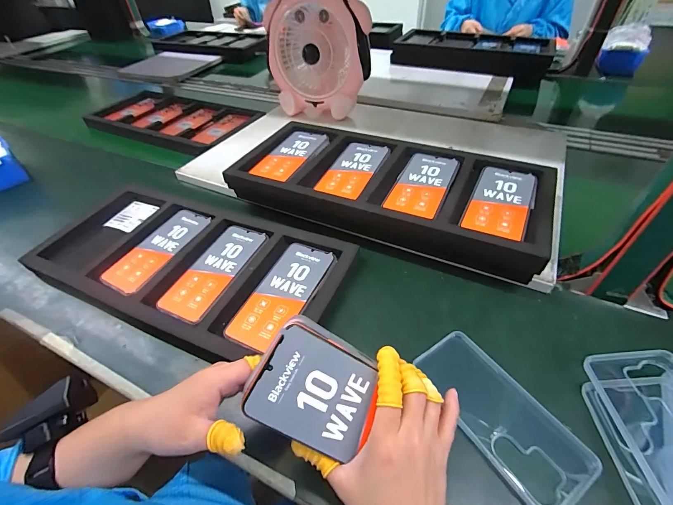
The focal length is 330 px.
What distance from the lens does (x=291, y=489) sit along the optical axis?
30.8cm

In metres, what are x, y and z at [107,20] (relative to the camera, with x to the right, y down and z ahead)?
(-1.227, -1.248, 1.748)

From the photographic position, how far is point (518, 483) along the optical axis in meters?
0.293

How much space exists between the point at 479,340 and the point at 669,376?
0.176m

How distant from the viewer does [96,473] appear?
259mm

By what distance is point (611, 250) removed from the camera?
15.02 inches

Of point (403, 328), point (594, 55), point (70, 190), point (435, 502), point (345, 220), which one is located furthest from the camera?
point (594, 55)

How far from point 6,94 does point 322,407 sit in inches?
71.06

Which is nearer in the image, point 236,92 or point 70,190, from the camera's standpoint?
point 70,190

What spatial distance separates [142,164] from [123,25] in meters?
1.655

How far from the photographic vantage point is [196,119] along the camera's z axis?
0.894 meters

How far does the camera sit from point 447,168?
1.745 feet

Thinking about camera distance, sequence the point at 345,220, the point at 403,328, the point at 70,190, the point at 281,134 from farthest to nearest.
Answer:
the point at 70,190 > the point at 281,134 > the point at 345,220 > the point at 403,328

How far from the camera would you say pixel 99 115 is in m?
0.908

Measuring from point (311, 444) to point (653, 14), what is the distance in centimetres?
223.7

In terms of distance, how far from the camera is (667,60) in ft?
4.736

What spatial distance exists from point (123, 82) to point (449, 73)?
1.172 meters

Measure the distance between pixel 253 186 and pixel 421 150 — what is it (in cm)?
29.8

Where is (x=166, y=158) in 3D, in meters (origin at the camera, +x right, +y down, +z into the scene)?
(-0.401, -0.222, 0.767)

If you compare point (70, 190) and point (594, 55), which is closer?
point (70, 190)

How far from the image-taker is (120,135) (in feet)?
2.915

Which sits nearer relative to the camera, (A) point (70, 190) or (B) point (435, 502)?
(B) point (435, 502)

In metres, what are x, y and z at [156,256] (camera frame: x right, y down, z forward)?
(-0.280, 0.005, 0.507)
